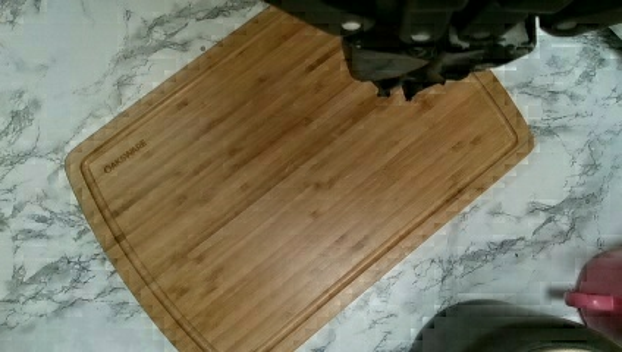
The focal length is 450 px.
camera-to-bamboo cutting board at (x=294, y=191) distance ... 454 mm
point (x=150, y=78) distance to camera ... 492 mm
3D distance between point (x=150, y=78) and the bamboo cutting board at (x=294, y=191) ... 202 mm
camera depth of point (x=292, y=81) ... 475 mm
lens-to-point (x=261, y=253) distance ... 445 mm
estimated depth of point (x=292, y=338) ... 435 mm
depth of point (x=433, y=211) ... 453 mm
